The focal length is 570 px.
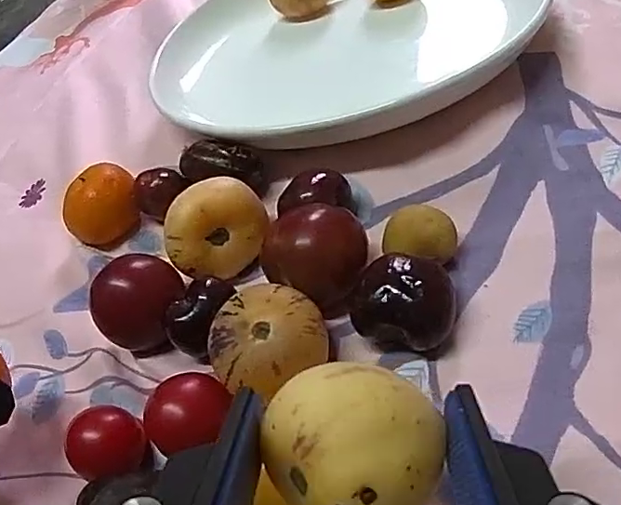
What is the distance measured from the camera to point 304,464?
0.101 metres

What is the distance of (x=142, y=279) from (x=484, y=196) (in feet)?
0.484

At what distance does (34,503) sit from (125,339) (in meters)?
0.082

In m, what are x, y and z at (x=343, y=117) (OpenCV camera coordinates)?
(0.014, -0.059, 0.247)

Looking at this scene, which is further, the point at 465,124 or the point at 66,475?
the point at 465,124

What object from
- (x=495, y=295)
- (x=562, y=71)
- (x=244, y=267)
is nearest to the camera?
(x=495, y=295)

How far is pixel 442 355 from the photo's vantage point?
0.196 m

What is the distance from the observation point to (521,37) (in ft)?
0.814

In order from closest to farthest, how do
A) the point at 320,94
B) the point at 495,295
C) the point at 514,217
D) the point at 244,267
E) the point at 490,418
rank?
1. the point at 490,418
2. the point at 495,295
3. the point at 514,217
4. the point at 244,267
5. the point at 320,94

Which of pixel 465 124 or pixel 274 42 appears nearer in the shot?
pixel 465 124

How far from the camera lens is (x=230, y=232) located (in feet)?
0.791

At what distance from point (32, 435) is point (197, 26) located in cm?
29.9

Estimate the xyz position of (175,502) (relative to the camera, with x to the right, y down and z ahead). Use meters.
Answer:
(-0.022, 0.039, 0.082)

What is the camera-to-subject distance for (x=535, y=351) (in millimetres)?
183

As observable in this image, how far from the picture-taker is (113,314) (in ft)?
0.736

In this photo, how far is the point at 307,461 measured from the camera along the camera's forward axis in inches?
3.98

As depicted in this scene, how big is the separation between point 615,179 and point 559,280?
58 millimetres

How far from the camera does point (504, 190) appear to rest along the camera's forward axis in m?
0.235

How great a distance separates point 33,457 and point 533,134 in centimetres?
27.4

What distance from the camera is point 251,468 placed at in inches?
4.02

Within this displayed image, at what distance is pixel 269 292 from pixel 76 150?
26.5 centimetres

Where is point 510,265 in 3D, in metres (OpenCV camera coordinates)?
(0.076, 0.005, 0.209)

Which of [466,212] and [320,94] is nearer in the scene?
[466,212]
